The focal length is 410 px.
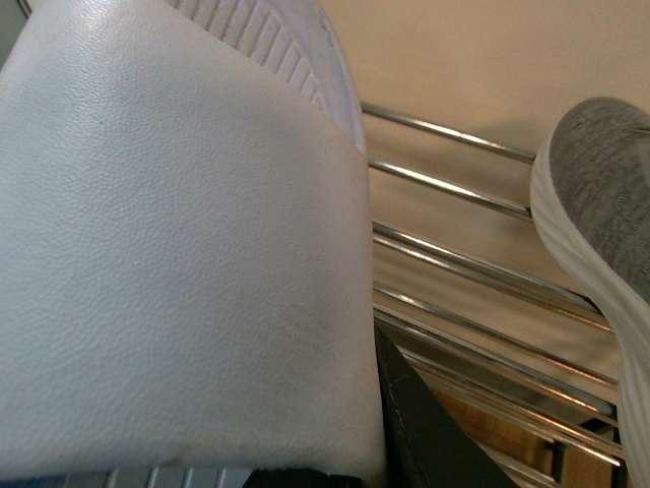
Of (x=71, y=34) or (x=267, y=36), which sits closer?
(x=71, y=34)

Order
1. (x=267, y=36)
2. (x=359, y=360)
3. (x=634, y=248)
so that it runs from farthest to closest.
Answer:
(x=634, y=248) > (x=267, y=36) > (x=359, y=360)

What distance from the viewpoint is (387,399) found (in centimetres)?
7.0

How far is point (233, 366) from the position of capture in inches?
2.23

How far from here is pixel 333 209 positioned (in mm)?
75

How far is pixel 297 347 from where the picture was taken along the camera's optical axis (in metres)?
0.063

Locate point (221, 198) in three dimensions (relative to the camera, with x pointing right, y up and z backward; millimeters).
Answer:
(-16, 8, -62)

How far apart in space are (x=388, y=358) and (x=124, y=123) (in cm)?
6.1

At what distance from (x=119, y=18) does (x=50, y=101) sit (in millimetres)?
18

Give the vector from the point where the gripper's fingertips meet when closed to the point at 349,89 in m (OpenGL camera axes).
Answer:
(-0.001, 0.064, -0.004)

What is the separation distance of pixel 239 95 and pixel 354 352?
4.9 centimetres

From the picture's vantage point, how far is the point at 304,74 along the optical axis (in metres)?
0.107

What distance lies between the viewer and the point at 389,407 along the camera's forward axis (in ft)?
0.225

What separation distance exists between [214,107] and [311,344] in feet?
0.138

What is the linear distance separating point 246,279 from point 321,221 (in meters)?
0.018

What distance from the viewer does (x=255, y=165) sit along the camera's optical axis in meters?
0.066

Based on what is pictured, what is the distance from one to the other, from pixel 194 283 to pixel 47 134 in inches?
1.28

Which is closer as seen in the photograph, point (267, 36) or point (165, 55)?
point (165, 55)

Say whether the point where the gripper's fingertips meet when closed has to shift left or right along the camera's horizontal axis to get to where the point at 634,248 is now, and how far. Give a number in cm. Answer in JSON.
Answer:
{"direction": "right", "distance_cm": 13.2}

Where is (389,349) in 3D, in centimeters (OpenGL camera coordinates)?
(1.3, -2.0, -8.0)

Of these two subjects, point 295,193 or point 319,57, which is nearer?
point 295,193

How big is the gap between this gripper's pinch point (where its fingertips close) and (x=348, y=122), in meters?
0.055

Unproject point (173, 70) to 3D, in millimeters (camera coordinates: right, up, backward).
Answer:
(-25, 29, -66)

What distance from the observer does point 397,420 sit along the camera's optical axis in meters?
0.066

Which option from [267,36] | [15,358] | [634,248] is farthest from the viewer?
[634,248]

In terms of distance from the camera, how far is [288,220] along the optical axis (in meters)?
0.067
